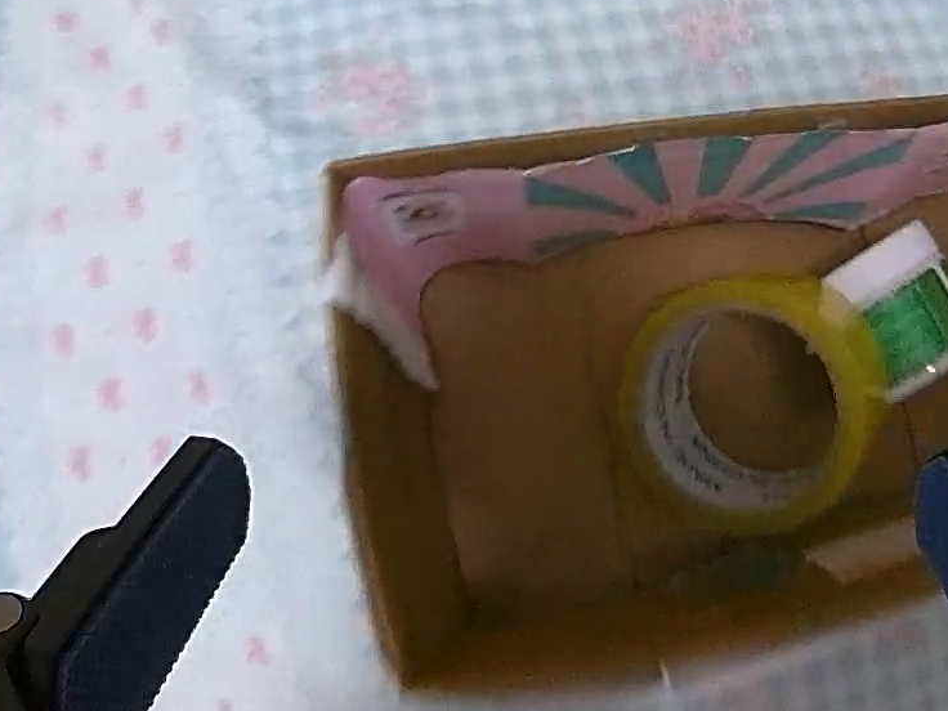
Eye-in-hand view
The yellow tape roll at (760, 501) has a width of 0.10 meters.
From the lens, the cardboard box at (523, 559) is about 0.30 meters away.
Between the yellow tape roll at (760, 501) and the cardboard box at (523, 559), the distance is 0.10 meters.
